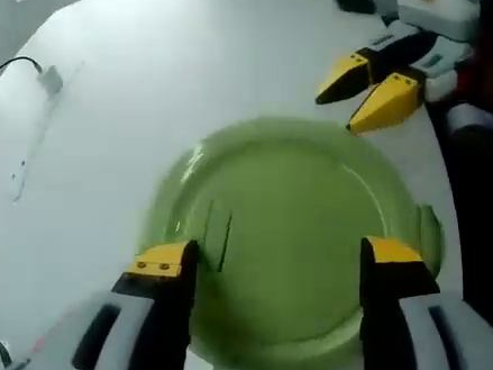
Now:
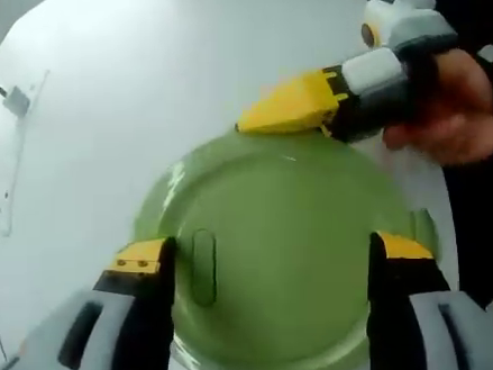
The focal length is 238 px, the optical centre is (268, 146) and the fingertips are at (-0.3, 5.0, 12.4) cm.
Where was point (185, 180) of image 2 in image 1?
[204, 158]
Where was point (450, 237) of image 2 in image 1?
[454, 234]
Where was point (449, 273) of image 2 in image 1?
[451, 270]
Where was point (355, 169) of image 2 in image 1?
[364, 160]
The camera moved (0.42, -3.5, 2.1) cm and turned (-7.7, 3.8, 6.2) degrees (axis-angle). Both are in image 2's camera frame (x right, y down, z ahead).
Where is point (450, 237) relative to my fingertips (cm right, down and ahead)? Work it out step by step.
Same point in image 1: (454, 234)
Lens distortion: too large to triangulate
Depth by eye ≈ 17.7 cm
Right of the camera ≈ 18.7 cm
Down from the camera ≈ 9.4 cm
Offset = (right, down, depth) − fingertips = (18.7, 9.4, 17.7) − (-0.3, 5.0, 12.4) = (19.0, 4.4, 5.3) cm
Between the fingers? no
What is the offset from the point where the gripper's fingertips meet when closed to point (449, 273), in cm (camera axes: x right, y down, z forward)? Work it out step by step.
Same point in image 1: (451, 270)
Lens distortion: too large to triangulate
Depth by eye ≈ 16.2 cm
Right of the camera ≈ 18.5 cm
Down from the camera ≈ 13.0 cm
Offset = (right, down, depth) − fingertips = (18.5, 13.0, 16.2) − (-0.3, 5.0, 12.4) = (18.8, 8.0, 3.8) cm
Between the fingers? no
